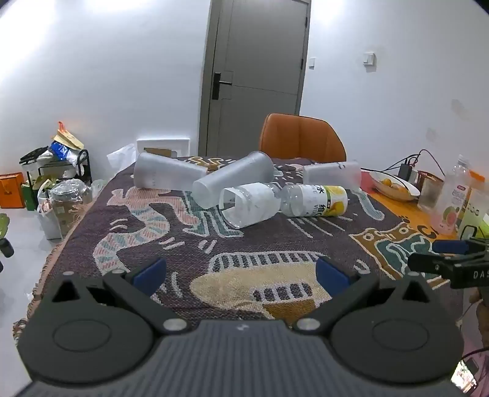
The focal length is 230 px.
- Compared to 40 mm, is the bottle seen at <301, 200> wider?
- Yes
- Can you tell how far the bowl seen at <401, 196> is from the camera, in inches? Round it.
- It's roughly 23 in from the lens.
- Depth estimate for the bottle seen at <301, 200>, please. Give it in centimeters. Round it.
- Depth: 41 cm.
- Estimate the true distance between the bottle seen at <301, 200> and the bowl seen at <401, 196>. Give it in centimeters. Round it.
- Around 44 cm.
